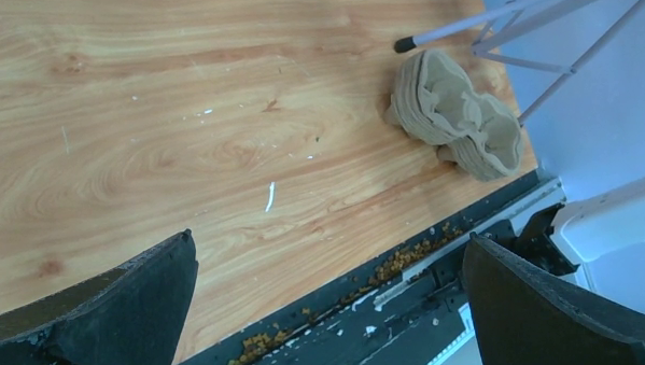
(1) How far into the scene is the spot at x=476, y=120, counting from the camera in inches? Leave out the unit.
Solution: 23.6
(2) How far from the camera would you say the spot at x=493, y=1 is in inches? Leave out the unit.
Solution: 32.4
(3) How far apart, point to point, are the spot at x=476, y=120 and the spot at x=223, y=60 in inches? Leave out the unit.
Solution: 12.8
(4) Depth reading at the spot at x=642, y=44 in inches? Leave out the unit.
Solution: 27.7
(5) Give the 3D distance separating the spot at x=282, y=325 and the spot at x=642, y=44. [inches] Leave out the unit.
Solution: 27.0
